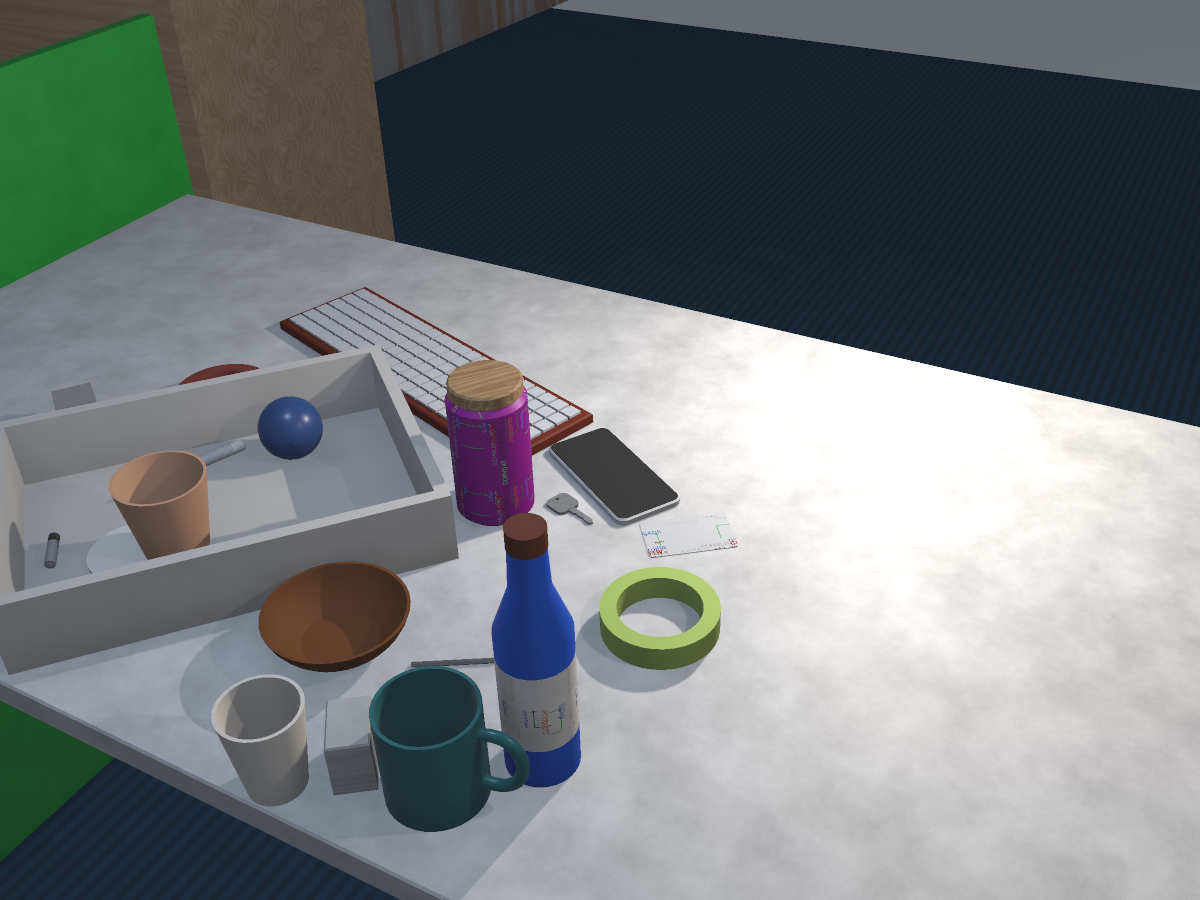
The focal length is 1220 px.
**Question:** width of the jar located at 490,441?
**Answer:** 75 millimeters

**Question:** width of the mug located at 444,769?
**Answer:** 92 millimeters

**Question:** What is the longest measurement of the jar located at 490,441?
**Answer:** 162 millimeters

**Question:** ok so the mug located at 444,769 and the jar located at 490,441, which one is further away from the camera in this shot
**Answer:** the jar

